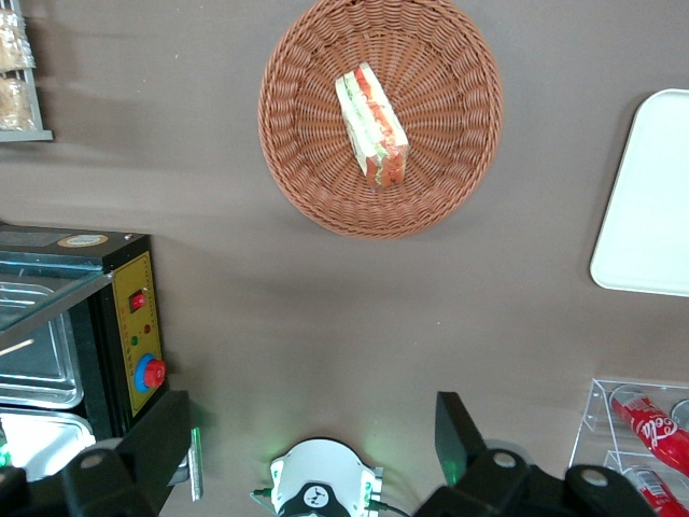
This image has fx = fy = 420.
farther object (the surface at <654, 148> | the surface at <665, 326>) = The surface at <665, 326>
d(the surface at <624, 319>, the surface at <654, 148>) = 24.8 centimeters
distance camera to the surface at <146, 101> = 56.6 centimeters
